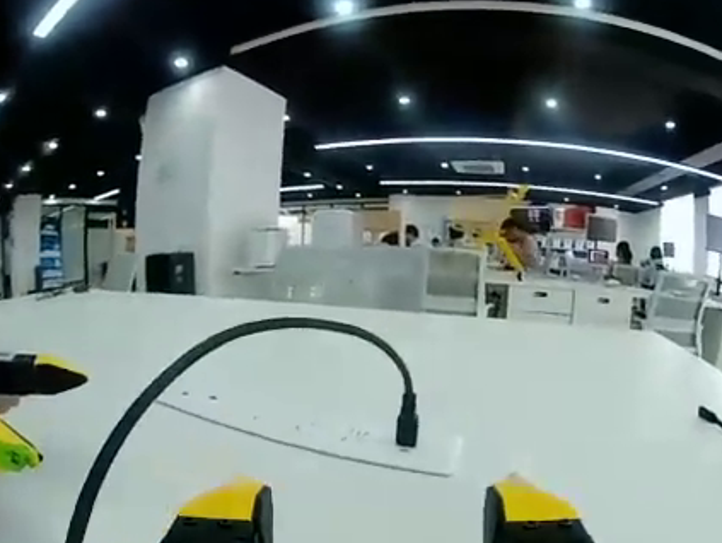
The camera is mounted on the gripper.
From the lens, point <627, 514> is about 14 centimeters away.
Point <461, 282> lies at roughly 202 centimeters from the camera.
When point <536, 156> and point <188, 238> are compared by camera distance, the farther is point <536, 156>.
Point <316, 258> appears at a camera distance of 100 centimeters.
